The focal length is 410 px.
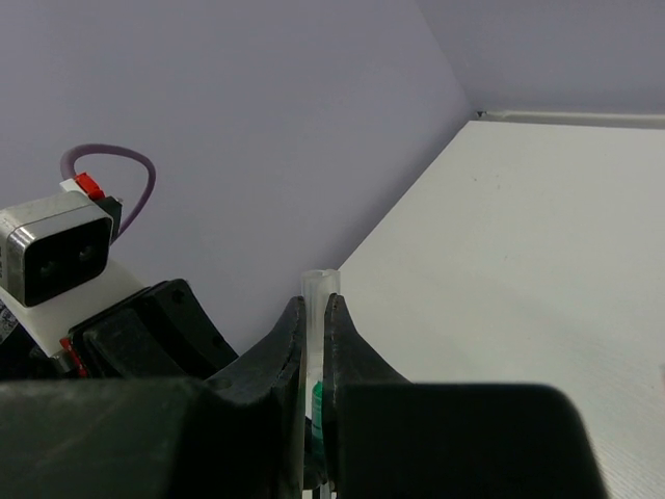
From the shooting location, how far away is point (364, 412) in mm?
32

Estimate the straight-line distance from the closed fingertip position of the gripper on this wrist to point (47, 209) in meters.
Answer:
0.128

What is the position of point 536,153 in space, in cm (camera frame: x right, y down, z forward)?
(30.8, -15.1, 62.2)

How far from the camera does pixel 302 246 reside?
2.444ft

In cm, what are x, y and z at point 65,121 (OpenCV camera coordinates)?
(-35.1, -17.2, 53.0)

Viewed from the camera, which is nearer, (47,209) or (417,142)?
(47,209)

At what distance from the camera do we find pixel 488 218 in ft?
1.966

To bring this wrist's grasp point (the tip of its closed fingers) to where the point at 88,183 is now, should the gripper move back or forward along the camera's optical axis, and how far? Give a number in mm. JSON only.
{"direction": "forward", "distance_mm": 47}

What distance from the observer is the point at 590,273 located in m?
0.451

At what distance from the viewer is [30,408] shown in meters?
0.033

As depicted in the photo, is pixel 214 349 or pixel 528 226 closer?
pixel 214 349

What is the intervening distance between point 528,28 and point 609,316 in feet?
1.344

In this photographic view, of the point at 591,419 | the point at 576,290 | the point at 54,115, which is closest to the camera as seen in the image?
the point at 591,419

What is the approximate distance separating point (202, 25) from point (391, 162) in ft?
1.242

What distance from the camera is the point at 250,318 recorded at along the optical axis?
75.3 cm

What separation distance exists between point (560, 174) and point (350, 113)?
338 millimetres

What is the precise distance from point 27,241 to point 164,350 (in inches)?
3.07

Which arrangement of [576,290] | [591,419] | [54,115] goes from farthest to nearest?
[54,115] > [576,290] > [591,419]

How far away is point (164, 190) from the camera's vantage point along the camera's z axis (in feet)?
2.021

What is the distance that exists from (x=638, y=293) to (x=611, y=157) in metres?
0.214

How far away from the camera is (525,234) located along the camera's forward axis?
54.2cm

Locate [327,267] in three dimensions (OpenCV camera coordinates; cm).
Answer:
(-1.3, 2.9, 78.2)

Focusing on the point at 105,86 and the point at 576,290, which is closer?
the point at 576,290

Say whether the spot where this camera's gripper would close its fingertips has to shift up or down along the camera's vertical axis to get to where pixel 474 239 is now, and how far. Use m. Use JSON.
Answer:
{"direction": "up", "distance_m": 0.038}

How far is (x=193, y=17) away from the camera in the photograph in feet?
1.818

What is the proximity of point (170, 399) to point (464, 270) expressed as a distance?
22.30 inches

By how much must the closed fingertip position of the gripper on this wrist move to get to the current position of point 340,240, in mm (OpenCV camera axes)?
(16, -42, 623)
